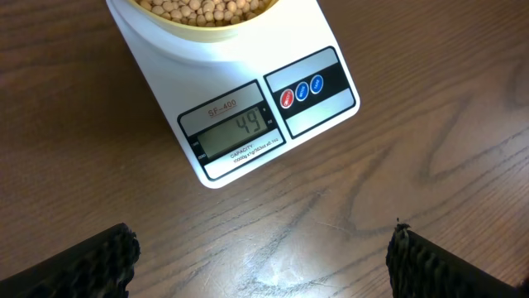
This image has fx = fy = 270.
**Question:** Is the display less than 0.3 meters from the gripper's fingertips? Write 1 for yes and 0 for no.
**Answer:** 1

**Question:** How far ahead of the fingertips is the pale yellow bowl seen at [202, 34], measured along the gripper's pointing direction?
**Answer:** Roughly 0.108 meters.

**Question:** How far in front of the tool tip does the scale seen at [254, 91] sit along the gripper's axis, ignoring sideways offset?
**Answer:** Roughly 0.135 meters.

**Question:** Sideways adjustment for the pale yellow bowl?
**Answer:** Left: 0.039 meters.

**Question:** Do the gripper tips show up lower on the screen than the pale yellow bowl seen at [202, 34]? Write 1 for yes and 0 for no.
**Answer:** 1.

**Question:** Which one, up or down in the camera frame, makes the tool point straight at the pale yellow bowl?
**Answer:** Up.

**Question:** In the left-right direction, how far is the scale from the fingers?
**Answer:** Left: 0.009 meters.

